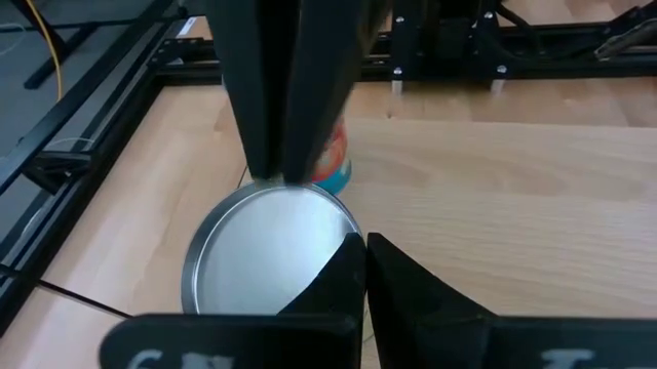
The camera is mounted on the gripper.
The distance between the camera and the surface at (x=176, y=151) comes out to 367 millimetres.
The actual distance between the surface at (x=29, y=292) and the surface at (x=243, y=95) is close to 344 millimetres.
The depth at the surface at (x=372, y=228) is 232 millimetres.
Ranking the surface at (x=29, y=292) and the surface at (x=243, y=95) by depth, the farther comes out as the surface at (x=29, y=292).
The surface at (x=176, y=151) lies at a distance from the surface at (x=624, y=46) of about 465 millimetres.
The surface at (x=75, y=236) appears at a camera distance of 318 millimetres.
